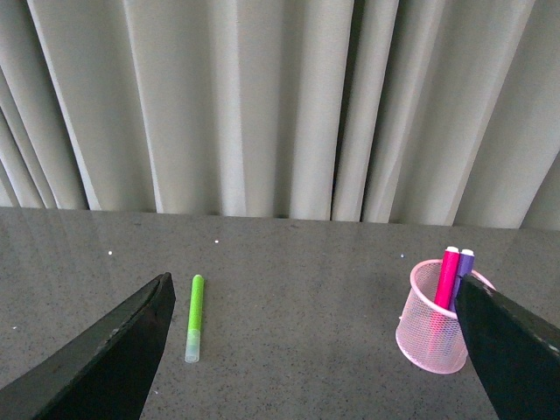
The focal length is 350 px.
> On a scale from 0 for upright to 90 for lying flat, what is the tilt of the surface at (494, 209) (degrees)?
4
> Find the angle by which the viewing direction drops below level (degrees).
30
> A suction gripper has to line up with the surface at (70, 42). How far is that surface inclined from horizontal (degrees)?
86
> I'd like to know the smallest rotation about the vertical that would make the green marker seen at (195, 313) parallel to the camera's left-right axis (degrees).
82
